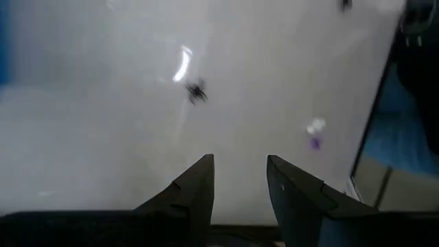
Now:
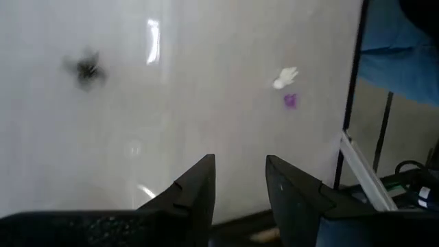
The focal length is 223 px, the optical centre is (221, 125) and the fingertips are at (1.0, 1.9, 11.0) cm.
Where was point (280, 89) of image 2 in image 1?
[309, 133]
